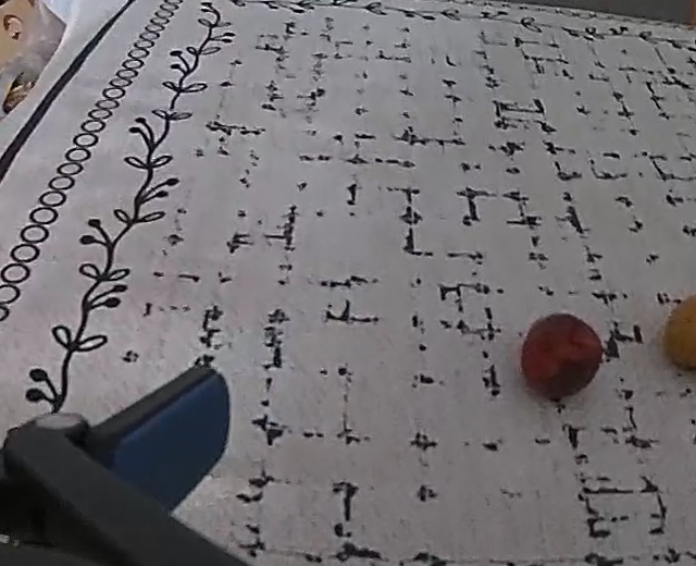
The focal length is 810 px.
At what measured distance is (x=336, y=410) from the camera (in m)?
0.237

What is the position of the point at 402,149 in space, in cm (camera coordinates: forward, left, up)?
(34.6, -2.3, 5.7)

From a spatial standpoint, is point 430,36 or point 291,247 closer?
point 291,247

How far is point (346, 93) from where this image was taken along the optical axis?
38.4 cm

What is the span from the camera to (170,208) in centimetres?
30.7

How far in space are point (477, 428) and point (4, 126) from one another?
0.853 feet

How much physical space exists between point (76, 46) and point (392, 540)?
33.8 centimetres

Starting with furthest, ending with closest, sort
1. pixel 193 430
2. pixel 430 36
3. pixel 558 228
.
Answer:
pixel 430 36, pixel 558 228, pixel 193 430

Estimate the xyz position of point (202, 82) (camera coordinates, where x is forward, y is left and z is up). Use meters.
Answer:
(0.384, 0.073, 0.096)

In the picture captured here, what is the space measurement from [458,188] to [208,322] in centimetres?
12.2

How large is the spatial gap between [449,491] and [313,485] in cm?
3.7

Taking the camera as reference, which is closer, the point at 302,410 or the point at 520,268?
the point at 302,410

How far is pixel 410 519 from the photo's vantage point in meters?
0.211

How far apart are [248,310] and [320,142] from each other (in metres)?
0.112

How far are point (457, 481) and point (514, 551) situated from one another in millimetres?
27

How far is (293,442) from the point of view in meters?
0.227

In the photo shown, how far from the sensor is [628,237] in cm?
30.1

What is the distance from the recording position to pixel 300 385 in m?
0.242

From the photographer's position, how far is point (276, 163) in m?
0.334

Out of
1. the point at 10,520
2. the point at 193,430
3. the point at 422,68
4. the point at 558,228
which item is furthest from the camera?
the point at 422,68

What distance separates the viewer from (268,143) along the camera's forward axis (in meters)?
0.346

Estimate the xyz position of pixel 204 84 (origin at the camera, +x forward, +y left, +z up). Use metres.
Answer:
(0.382, 0.071, 0.094)

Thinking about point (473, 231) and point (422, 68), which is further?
point (422, 68)
